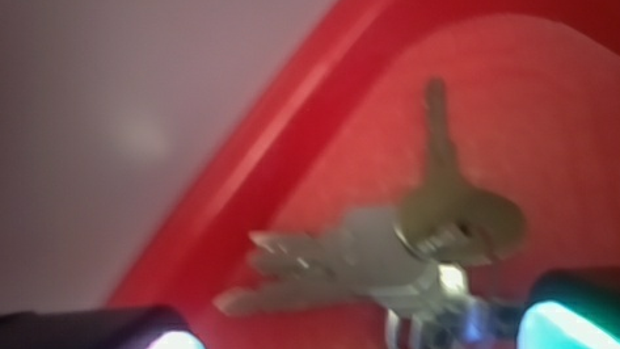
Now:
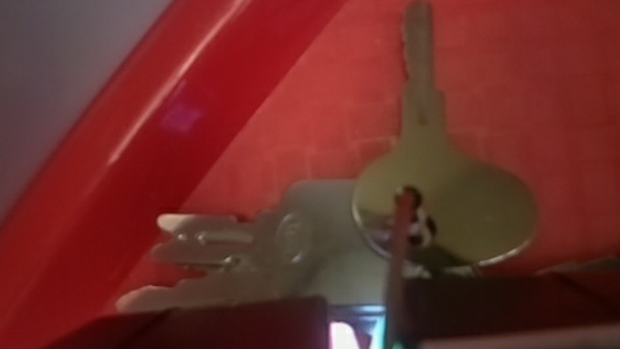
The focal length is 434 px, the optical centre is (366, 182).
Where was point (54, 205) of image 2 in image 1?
[182, 233]
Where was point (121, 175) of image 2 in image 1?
[227, 211]
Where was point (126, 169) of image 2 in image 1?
[230, 208]
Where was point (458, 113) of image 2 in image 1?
[457, 160]
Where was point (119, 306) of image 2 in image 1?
[220, 306]
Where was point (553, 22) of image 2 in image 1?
[524, 92]
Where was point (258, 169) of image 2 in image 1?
[318, 205]
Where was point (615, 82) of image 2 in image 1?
[573, 131]
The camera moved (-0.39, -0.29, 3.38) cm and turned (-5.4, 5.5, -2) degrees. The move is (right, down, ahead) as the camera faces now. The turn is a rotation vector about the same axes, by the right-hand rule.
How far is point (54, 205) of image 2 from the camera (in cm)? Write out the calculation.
In image 1: (182, 233)
Lens distortion: too large to triangulate
Estimated depth ≈ 7.2 cm
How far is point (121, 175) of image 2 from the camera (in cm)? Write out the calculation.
In image 1: (227, 211)
Lens distortion: too large to triangulate
Estimated depth ≈ 7.4 cm
